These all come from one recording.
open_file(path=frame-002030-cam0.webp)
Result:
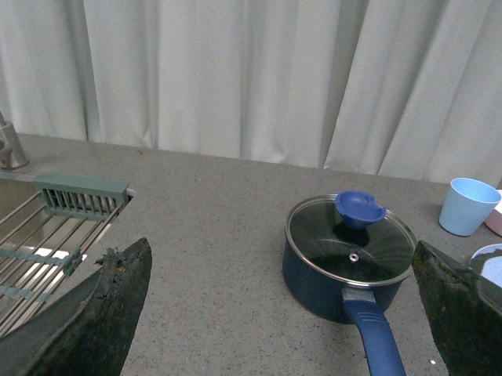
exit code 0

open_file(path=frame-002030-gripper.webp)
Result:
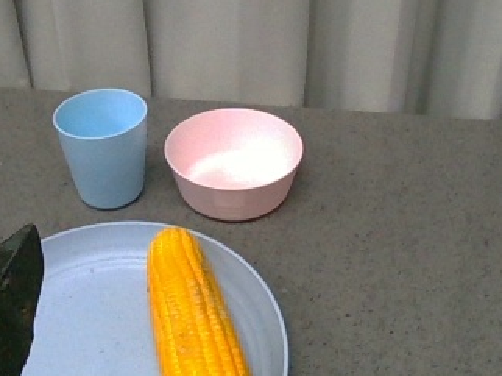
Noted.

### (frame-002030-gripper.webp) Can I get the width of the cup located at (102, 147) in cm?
6.7 cm

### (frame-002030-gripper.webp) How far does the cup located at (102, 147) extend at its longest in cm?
10.3 cm

